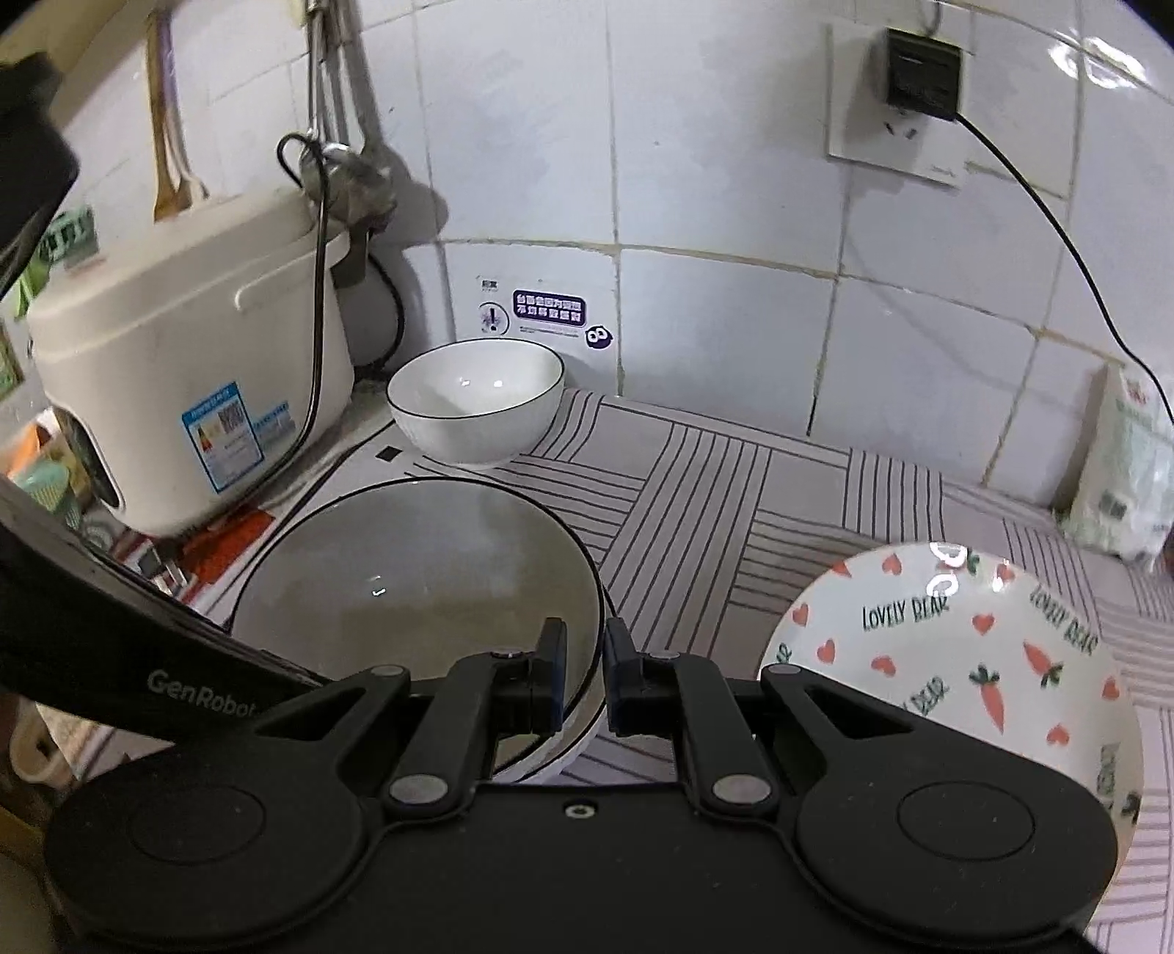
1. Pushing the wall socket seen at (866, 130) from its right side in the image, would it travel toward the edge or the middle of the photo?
the middle
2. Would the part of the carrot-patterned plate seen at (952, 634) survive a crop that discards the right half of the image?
no
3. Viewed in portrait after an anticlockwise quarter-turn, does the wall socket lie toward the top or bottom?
top
